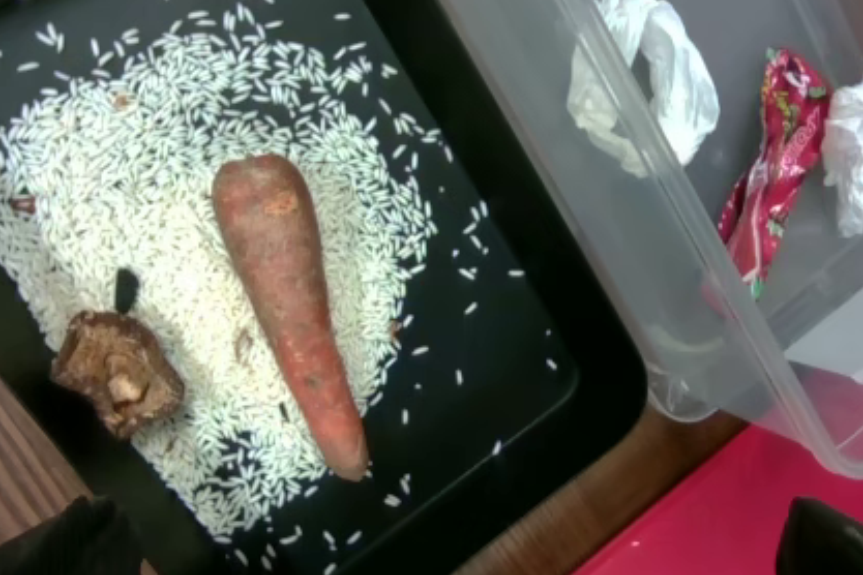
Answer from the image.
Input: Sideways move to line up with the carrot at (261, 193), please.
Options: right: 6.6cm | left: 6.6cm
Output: left: 6.6cm
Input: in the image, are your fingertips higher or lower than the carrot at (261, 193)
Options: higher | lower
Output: lower
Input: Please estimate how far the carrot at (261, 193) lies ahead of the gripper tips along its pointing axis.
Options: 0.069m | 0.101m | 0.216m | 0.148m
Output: 0.148m
